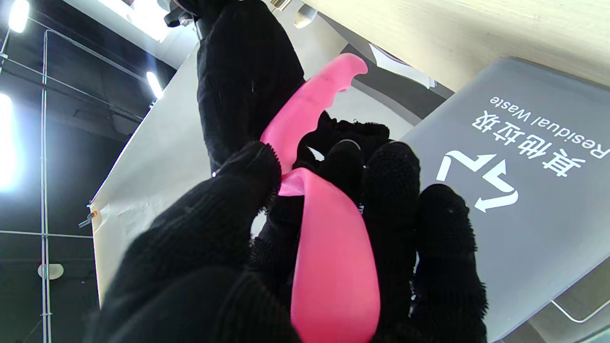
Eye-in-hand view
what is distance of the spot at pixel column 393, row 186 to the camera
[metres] 0.093 m
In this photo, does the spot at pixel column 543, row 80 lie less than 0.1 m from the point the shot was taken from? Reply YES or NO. NO
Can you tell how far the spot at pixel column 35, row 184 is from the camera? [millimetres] 2583 mm
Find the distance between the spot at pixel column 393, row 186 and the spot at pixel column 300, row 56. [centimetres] 80.0 cm
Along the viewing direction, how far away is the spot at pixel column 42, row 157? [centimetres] 282.6 cm
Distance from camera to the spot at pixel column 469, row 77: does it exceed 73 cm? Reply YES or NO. NO
